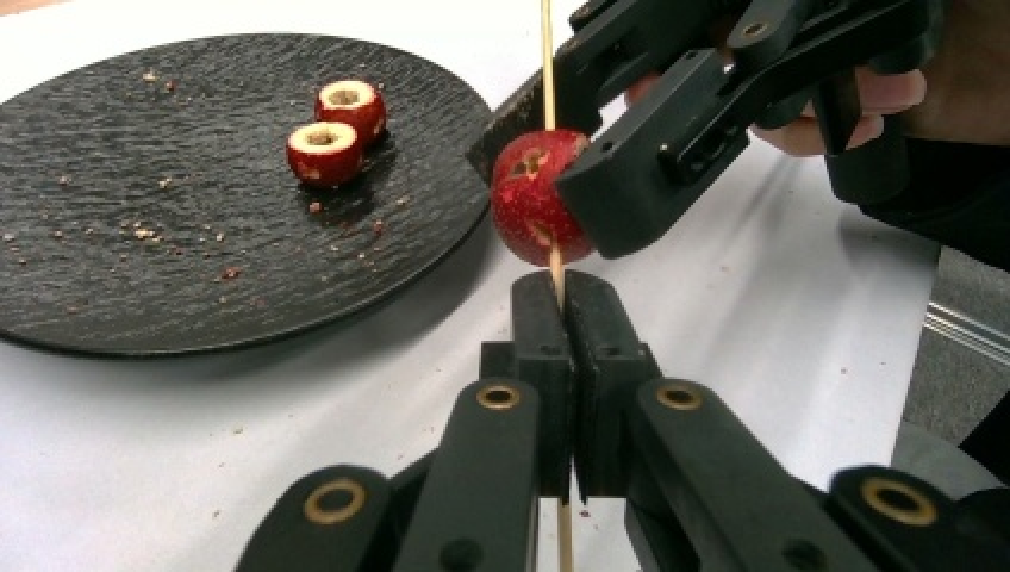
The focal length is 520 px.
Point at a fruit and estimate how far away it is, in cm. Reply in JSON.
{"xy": [534, 220], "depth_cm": 9.2}
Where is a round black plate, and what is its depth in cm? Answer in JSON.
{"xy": [172, 253], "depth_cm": 18.1}
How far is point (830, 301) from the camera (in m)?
0.20
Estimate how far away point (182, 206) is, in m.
0.20
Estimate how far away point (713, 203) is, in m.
0.24
